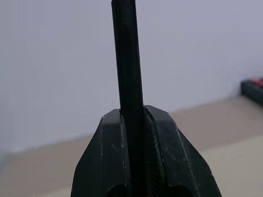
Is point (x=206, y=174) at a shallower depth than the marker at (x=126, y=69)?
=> Yes.
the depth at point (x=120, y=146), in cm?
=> About 6.9 cm.
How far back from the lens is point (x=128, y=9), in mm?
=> About 86 mm.
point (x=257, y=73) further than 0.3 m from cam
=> Yes.
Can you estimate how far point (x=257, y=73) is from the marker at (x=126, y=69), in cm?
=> About 65.1 cm.
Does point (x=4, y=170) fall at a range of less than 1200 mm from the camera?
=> Yes.
